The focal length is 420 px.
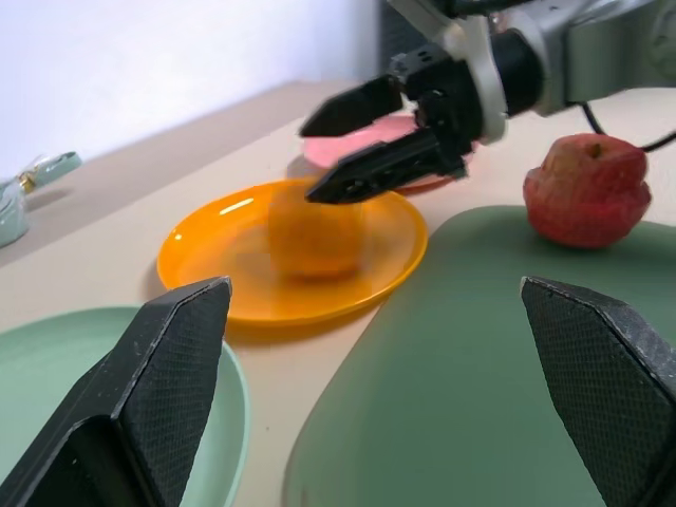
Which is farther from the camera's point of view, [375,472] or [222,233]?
[222,233]

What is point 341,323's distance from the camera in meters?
0.26

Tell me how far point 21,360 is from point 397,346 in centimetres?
21.8

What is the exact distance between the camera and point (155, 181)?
0.49 metres

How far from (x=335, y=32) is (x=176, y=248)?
90.2cm

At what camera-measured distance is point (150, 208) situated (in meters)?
0.43

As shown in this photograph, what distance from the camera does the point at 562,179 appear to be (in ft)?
0.89

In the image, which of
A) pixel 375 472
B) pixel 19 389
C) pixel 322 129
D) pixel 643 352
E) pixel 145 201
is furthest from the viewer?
pixel 145 201

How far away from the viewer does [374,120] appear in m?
0.29

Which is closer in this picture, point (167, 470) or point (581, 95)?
point (167, 470)

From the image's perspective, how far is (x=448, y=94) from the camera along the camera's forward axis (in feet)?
0.74

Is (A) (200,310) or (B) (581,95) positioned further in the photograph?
(B) (581,95)

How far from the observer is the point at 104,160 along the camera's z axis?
1.896ft

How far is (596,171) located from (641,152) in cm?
3.2

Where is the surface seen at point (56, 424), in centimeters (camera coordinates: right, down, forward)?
(-3.8, 2.3, 5.6)

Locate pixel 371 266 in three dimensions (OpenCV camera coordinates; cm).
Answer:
(2.3, 0.8, 29.4)

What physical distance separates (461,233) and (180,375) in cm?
28.8

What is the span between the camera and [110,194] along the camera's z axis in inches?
18.50

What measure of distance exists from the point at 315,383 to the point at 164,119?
589 millimetres

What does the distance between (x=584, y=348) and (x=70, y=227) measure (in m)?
0.46

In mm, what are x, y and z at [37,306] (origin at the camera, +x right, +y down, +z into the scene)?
(-222, 38, 303)

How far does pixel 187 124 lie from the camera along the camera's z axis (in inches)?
27.62

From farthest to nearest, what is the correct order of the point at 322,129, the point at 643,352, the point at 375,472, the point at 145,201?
the point at 145,201 → the point at 322,129 → the point at 375,472 → the point at 643,352
